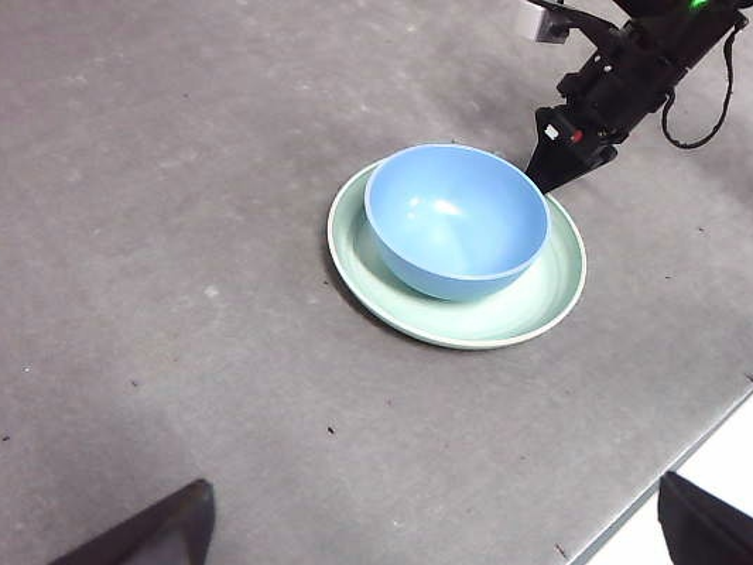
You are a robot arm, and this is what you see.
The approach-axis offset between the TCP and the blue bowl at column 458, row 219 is 16 inches.
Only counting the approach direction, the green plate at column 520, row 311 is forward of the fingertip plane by 14 inches.
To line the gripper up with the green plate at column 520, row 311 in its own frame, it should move 2 inches right and 3 inches down.
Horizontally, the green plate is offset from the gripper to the right.
